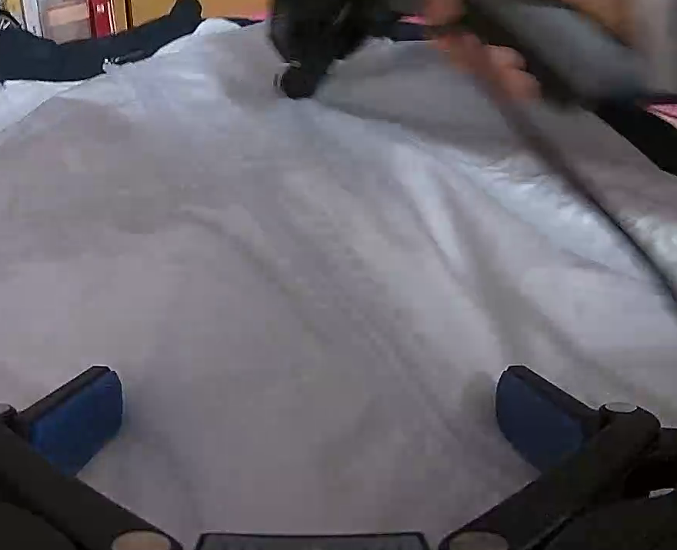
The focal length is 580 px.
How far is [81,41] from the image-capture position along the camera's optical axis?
446mm

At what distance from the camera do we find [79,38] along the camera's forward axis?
48.3cm

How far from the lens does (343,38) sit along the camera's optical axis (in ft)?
0.89

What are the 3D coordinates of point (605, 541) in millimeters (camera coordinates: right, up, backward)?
(32, -32, -58)

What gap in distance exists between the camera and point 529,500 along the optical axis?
0.07 meters

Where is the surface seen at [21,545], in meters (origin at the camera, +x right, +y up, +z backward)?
(-0.036, -0.032, -0.055)

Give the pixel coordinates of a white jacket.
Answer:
[277,242]

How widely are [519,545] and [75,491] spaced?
0.06 m

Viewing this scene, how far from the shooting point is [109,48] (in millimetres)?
444

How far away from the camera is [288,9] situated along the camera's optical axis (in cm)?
24.2

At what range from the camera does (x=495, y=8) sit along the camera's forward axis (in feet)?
0.62

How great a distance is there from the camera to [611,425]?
9.0 centimetres
